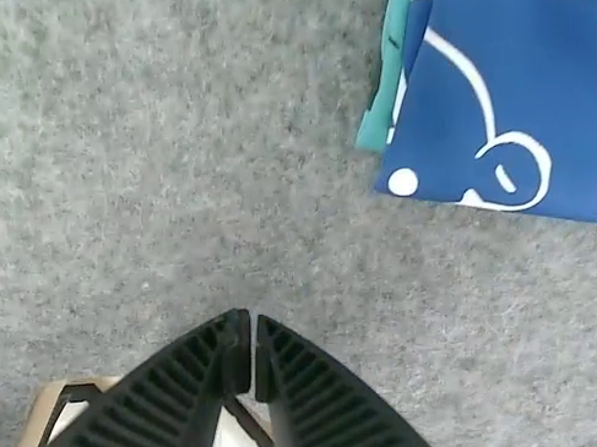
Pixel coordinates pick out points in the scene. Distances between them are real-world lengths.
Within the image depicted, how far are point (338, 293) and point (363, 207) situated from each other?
3.9cm

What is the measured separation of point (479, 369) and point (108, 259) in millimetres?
169

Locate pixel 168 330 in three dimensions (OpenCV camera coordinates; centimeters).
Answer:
(-5.6, 4.6, 23.5)

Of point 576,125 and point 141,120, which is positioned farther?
point 141,120

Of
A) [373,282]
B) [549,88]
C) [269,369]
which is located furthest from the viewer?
[373,282]

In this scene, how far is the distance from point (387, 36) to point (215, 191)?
0.282 feet

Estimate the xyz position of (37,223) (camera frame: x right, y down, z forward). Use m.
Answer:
(-0.103, 0.000, 0.218)

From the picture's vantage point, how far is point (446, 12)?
0.175m

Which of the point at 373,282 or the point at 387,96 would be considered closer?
the point at 387,96

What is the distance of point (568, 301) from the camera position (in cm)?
24.0

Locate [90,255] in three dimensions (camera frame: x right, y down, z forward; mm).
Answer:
(-85, 13, 223)

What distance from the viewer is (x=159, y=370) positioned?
0.348 feet

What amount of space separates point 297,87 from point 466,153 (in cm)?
6.6

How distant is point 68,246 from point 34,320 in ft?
0.123

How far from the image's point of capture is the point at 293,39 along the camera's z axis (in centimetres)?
20.2

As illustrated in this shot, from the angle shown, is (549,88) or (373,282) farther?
(373,282)

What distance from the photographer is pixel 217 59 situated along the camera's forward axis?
20.3cm

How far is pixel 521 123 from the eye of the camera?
0.596 ft

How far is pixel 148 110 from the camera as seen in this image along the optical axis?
20.7 centimetres

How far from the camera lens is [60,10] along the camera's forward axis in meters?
0.195

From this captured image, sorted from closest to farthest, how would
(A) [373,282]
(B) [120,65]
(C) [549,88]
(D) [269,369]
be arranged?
(D) [269,369]
(C) [549,88]
(B) [120,65]
(A) [373,282]

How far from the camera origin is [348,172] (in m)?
0.218

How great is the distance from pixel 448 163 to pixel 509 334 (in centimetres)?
9.8
